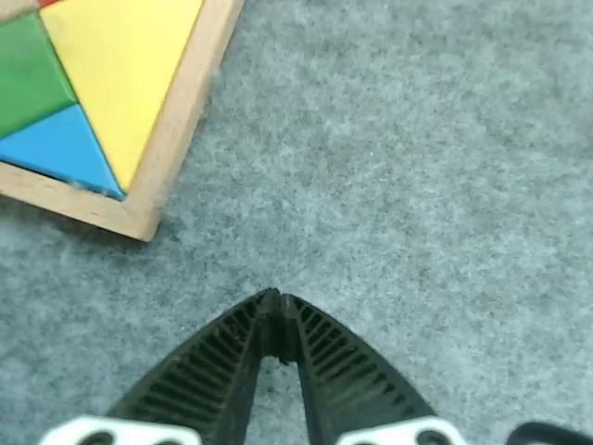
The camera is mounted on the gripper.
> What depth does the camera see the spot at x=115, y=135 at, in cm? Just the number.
13.1
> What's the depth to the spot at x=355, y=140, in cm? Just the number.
14.4
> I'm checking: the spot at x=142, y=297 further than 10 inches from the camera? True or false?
False
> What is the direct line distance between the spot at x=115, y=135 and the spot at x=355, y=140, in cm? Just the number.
7.8
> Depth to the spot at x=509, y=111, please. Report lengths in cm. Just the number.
14.9
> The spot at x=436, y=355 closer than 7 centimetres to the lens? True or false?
False
